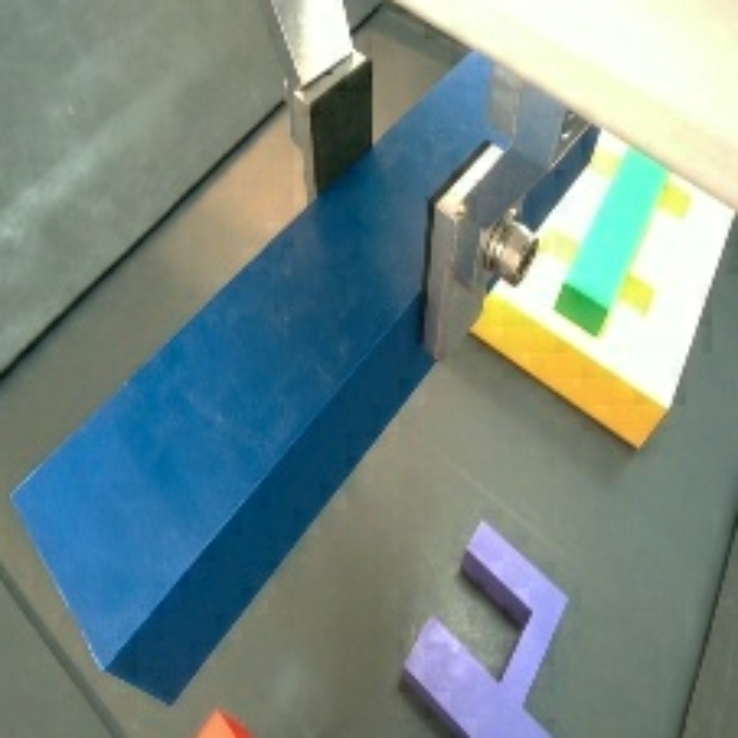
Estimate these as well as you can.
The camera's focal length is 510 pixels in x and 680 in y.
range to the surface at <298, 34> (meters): 0.12
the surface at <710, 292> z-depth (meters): 0.49
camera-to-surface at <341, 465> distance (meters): 0.13
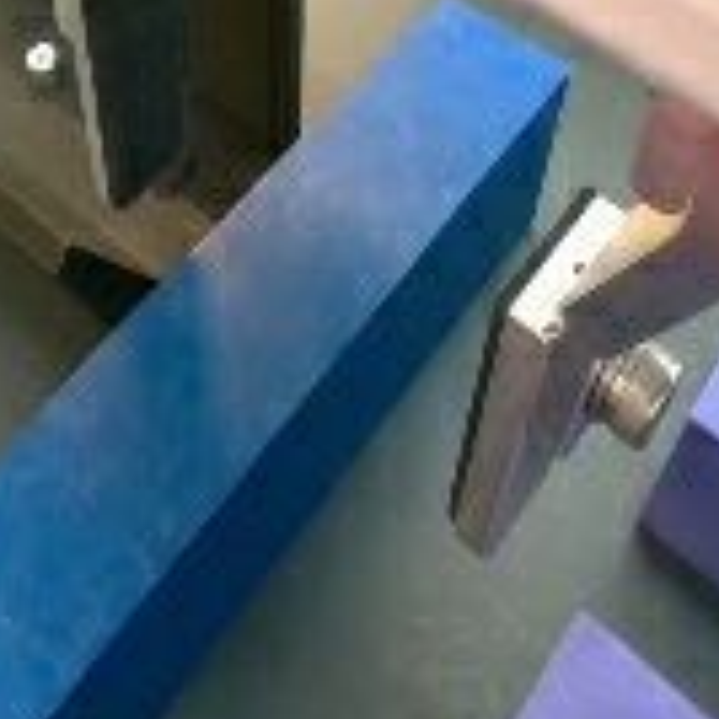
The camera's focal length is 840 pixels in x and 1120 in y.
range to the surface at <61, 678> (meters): 0.13
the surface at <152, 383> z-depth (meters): 0.16
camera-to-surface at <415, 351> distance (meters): 0.20
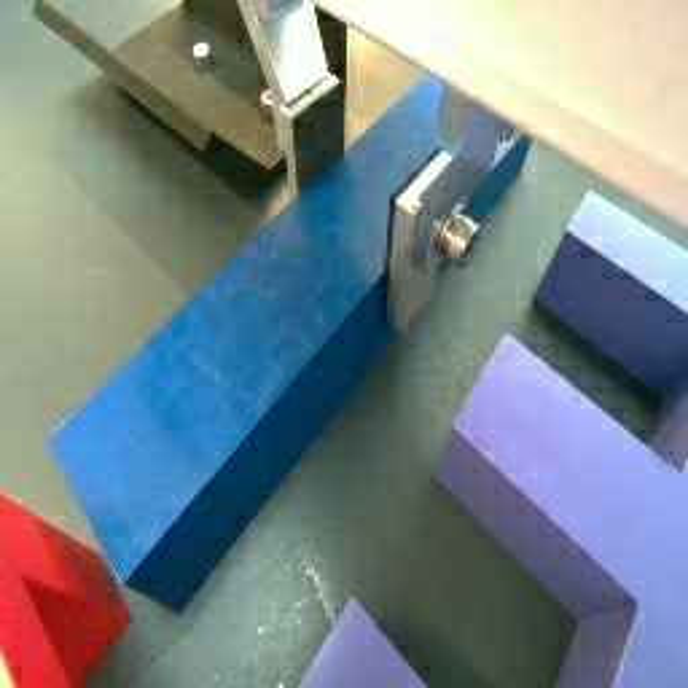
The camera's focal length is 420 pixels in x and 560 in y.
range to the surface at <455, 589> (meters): 0.13
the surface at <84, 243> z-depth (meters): 0.18
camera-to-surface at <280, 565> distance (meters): 0.13
